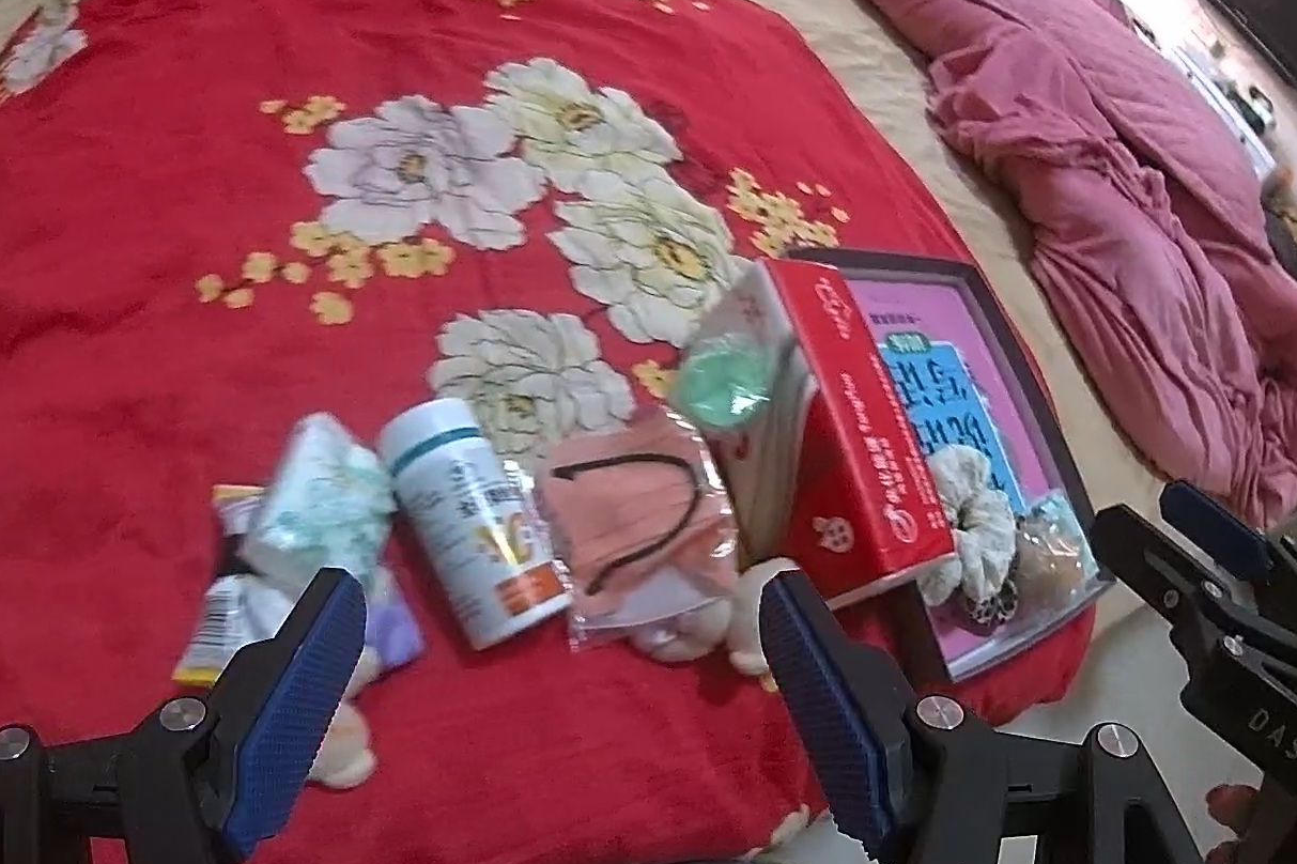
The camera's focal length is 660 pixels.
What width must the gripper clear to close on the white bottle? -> approximately 4.9 cm
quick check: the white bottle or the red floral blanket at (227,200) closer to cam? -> the white bottle
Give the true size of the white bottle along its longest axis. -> approximately 10.7 cm
